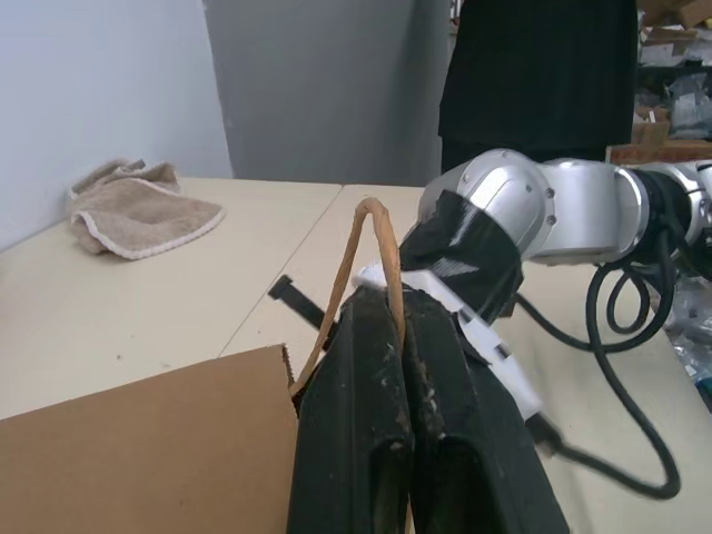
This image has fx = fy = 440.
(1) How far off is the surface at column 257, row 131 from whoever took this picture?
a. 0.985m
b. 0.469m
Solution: a
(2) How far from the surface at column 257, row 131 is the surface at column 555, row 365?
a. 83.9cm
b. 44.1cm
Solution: a
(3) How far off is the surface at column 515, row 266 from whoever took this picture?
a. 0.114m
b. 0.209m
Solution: b
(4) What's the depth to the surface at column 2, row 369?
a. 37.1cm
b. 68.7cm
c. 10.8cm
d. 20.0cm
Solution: a
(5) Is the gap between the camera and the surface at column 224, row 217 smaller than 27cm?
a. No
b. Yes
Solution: a
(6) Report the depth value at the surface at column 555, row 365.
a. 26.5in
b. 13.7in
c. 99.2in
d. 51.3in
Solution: b
